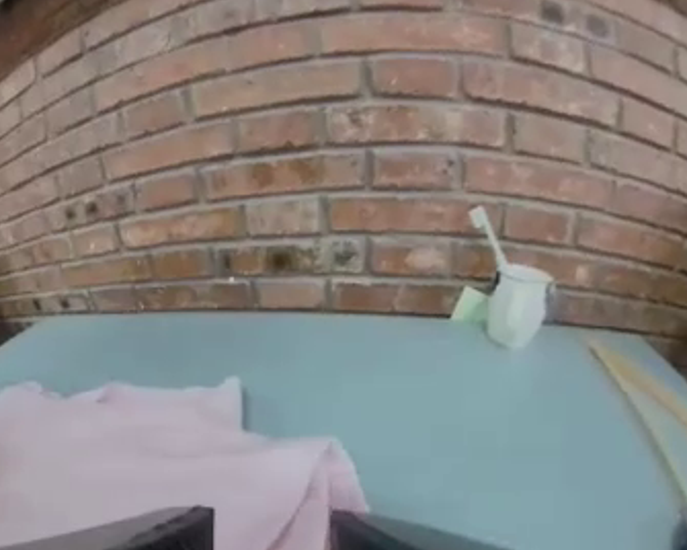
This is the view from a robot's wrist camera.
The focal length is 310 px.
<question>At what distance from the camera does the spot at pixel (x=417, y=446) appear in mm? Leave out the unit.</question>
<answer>237</answer>
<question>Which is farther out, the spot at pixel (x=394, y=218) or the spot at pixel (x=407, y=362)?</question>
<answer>spot at pixel (x=394, y=218)</answer>
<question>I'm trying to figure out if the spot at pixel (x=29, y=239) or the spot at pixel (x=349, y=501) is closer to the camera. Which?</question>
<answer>spot at pixel (x=349, y=501)</answer>
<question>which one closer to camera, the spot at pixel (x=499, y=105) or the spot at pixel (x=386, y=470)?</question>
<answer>spot at pixel (x=386, y=470)</answer>
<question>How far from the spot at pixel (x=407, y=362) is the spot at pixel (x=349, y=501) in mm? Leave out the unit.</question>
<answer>204</answer>
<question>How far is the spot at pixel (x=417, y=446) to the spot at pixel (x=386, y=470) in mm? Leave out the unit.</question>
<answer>40</answer>
